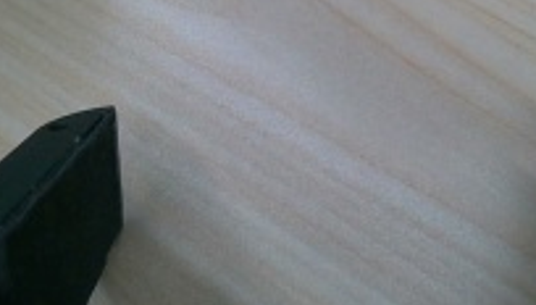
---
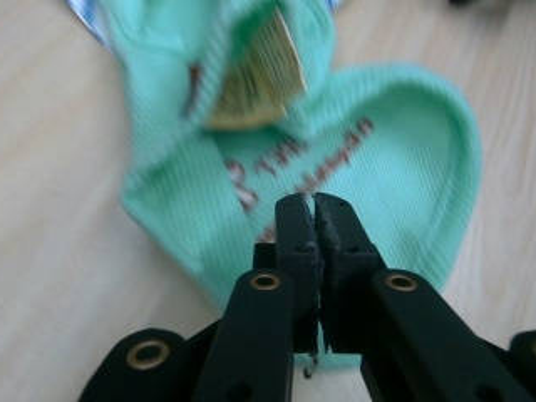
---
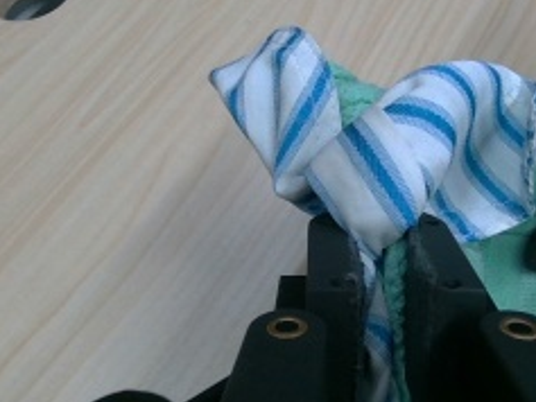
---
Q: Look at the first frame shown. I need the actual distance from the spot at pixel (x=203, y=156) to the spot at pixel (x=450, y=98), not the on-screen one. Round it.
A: I get 0.05 meters.
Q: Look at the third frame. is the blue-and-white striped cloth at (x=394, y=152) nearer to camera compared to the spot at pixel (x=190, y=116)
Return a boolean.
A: True
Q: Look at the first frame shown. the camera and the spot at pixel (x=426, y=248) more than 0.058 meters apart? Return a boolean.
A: True
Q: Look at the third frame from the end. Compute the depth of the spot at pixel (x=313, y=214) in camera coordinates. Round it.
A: Depth: 0.11 meters.
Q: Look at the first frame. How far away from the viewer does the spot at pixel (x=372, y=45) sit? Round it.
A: About 0.12 meters from the camera.
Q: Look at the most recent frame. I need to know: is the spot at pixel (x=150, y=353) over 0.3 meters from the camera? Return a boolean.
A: False
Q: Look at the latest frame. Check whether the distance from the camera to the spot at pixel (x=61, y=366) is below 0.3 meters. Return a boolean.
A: True
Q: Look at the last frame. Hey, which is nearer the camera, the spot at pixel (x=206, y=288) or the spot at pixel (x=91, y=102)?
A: The spot at pixel (x=206, y=288) sits closer.
